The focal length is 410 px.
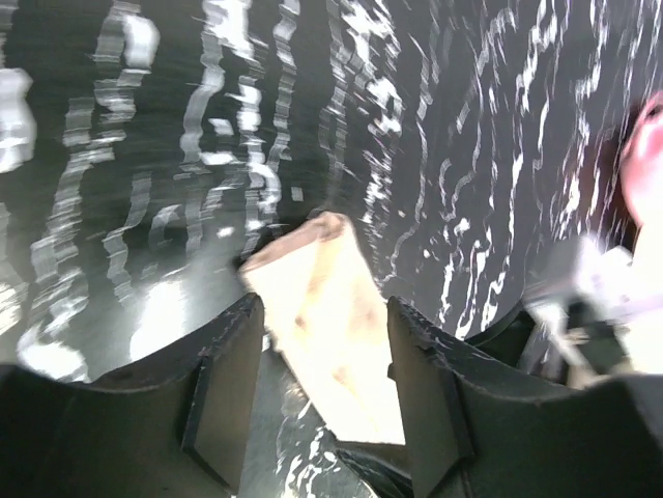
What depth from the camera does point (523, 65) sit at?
16.57 inches

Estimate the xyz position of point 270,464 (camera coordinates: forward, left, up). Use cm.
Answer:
(31.0, 4.8, -16.3)

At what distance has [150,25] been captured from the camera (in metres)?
0.233

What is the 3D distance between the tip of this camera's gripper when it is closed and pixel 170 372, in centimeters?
8.0

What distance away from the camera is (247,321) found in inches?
4.58

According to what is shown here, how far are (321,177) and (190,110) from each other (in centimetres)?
10.3

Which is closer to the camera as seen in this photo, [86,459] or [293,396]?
[86,459]

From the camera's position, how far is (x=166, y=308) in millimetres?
256

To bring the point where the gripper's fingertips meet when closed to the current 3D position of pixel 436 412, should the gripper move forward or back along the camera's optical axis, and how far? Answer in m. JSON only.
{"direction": "back", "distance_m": 0.063}

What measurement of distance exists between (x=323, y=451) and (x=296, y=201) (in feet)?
0.684

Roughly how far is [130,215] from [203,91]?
0.089m

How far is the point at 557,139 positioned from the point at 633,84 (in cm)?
20.1

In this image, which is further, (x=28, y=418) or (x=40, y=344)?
(x=40, y=344)

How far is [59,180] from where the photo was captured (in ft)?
0.716

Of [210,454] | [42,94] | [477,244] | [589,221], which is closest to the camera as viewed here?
[210,454]

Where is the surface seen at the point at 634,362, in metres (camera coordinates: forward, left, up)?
(0.144, -0.109, -0.040)

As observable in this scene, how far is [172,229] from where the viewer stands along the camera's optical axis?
0.253m

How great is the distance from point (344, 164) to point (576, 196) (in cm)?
35.3

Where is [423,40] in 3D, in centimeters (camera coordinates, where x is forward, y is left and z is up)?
(34.4, -7.7, 18.2)

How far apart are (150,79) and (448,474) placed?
0.251m

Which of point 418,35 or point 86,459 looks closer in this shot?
point 86,459

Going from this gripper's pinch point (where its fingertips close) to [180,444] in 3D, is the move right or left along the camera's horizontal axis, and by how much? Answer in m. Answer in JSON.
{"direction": "left", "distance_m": 0.024}

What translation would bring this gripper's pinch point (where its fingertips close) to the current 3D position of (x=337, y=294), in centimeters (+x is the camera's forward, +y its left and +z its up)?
(16.9, -0.5, -1.3)

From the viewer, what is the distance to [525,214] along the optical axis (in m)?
0.451

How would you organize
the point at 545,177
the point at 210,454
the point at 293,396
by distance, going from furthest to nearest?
the point at 545,177 → the point at 293,396 → the point at 210,454

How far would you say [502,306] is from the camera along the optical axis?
0.446 metres

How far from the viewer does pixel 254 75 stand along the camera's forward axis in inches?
10.61
